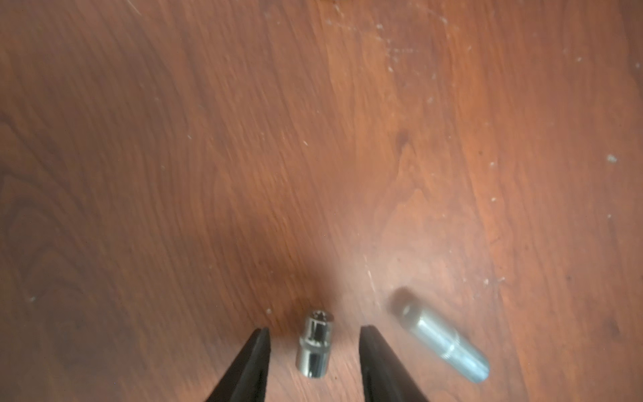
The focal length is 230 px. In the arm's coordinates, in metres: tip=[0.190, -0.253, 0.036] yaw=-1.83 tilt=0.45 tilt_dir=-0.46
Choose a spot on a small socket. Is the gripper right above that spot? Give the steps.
Small socket: at (313, 352)
Spot straight below the gripper: (312, 302)
Error right in the image ≈ 0.000 m
Error up in the image ≈ -0.018 m
Image right, in the arm's axes = (cos(yaw), sin(yaw)) = (cos(-1.83), sin(-1.83)) = (-0.256, -0.967)
Image up, in the arm's axes = (-sin(yaw), cos(yaw)) = (0.967, -0.256)
Move = error right × image right + error up × image up = 0.000 × (-0.256, -0.967) + (-0.018) × (0.967, -0.256) = (-0.017, 0.005) m
New position = tip + move = (0.190, -0.253) + (-0.017, 0.005) = (0.173, -0.248) m
Length of the move = √((-0.017)² + 0.005²) = 0.018 m
Lined up (within 0.02 m)? 0.018 < 0.02, so yes
